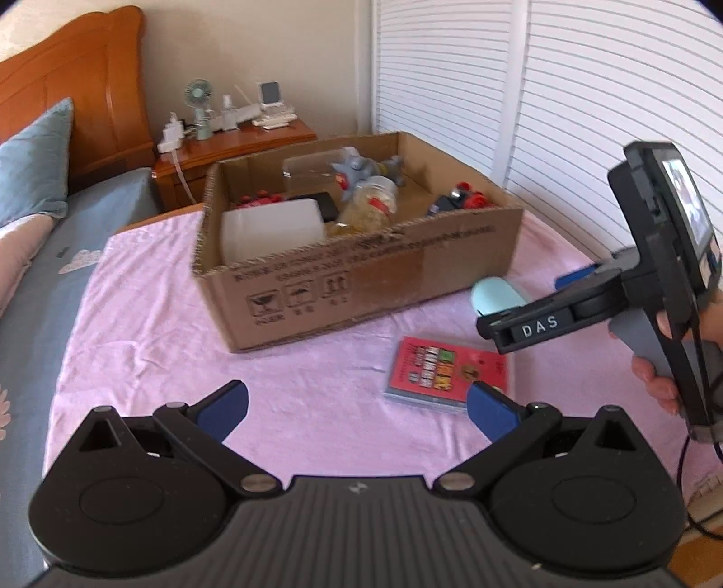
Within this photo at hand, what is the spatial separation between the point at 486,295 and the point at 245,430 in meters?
0.21

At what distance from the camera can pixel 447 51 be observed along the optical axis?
2.272ft

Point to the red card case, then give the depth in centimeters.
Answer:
(445,373), 21.6 centimeters

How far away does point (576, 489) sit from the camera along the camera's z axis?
0.05m

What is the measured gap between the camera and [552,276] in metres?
0.30

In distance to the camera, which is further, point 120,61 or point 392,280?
point 120,61

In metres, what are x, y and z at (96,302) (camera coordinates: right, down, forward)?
(-0.287, -0.002, 0.289)

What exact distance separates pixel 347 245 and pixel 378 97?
122.2 centimetres

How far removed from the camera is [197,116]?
34.60 inches

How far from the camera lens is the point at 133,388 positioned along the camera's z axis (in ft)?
0.71

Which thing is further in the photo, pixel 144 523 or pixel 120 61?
pixel 120 61

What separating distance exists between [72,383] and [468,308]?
0.36 m

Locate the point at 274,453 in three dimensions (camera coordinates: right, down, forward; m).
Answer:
(-0.051, 0.092, 0.188)

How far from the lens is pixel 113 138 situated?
76.7 centimetres

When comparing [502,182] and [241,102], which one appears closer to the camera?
[502,182]

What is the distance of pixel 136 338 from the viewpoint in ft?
0.83

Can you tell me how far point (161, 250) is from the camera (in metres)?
0.35

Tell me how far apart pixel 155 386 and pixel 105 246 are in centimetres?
51.3
